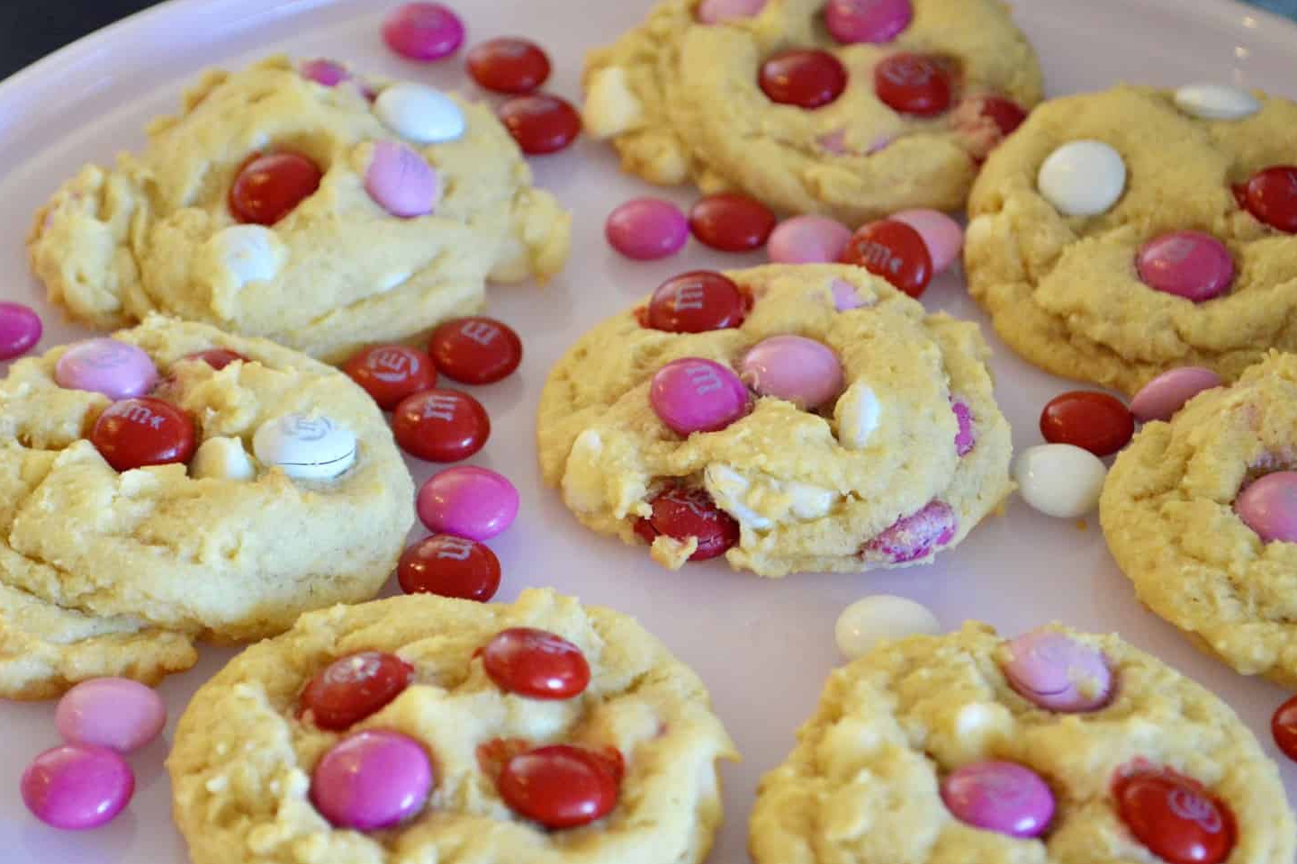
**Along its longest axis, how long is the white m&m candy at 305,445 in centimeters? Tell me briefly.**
Estimated 1.2 cm.

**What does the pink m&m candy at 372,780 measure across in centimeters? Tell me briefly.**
Somewhere near 1.3 cm.

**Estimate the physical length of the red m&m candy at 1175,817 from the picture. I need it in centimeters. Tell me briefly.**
Probably 1.5 cm.

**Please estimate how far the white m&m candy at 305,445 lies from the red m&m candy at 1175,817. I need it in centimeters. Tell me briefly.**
Around 11.5 cm, point to point.

